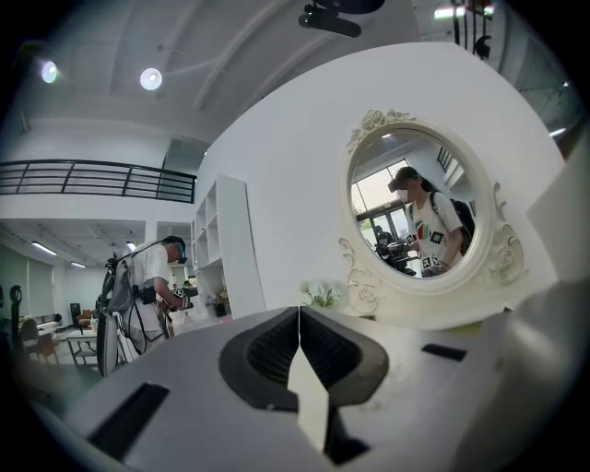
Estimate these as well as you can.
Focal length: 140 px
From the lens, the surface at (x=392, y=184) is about 44.4 cm away.
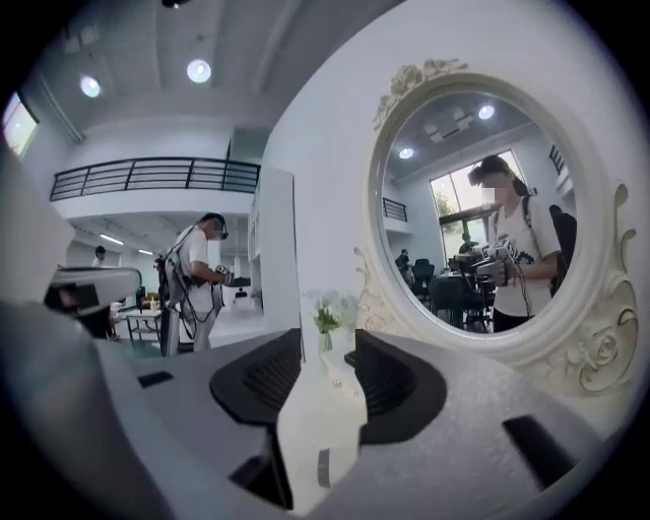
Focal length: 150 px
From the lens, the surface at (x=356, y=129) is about 47.5 cm away.
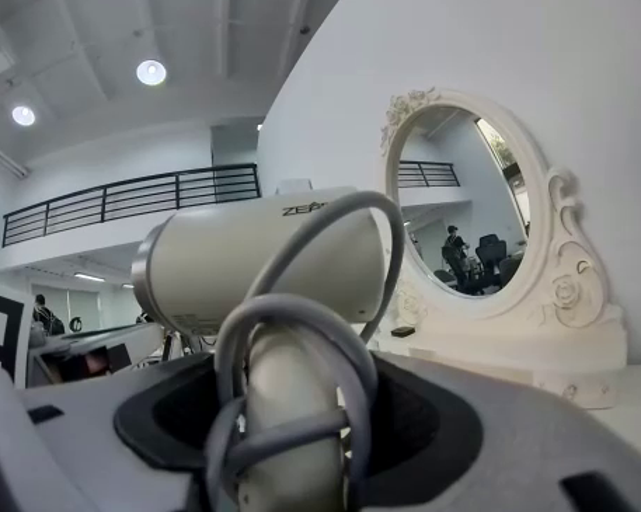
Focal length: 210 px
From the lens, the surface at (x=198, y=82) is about 326.6 cm away.
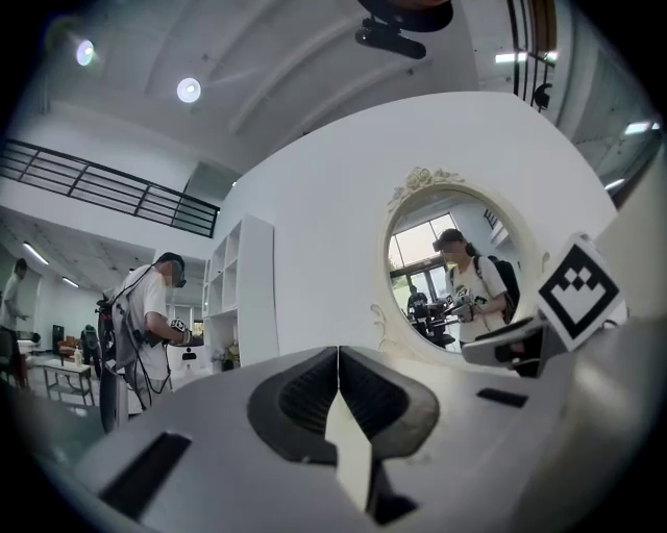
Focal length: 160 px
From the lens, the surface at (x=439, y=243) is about 49.0 cm away.
